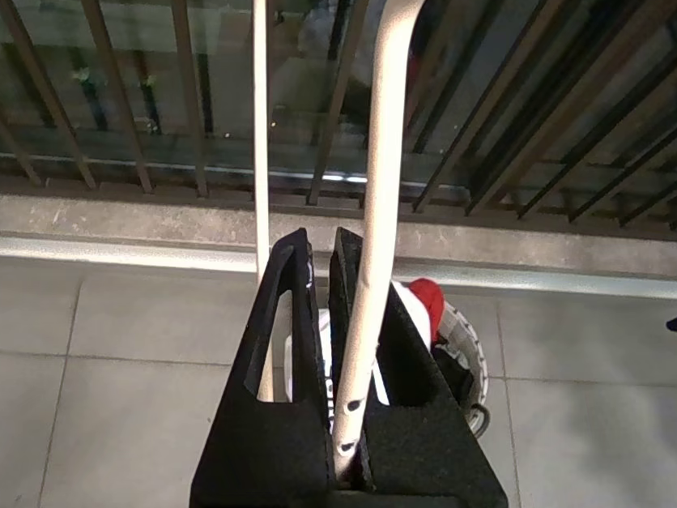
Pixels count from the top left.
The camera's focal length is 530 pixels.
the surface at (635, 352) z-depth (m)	1.61
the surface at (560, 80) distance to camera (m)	0.94
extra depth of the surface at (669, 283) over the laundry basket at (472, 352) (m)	0.37
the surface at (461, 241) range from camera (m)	1.34
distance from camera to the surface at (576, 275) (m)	1.38
